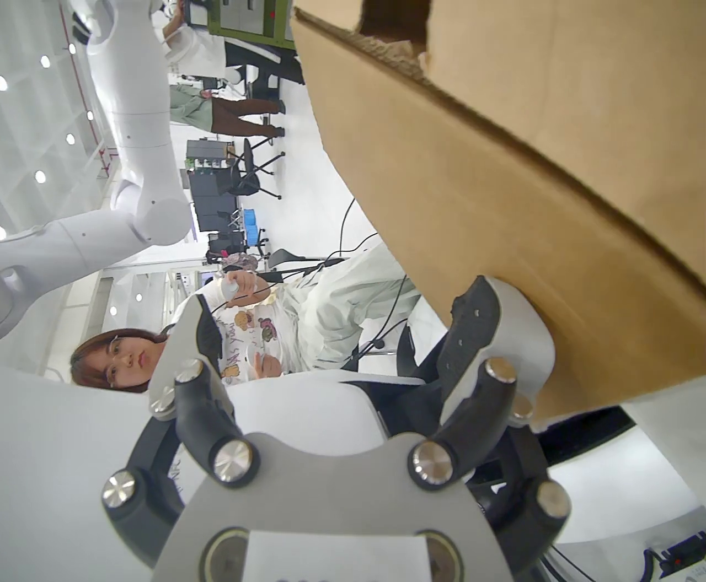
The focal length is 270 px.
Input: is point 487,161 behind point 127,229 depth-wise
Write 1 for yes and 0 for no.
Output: 0
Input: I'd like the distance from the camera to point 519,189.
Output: 71 mm
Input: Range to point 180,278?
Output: 5077 mm
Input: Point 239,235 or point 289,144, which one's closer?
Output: point 289,144
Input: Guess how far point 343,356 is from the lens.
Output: 801 mm
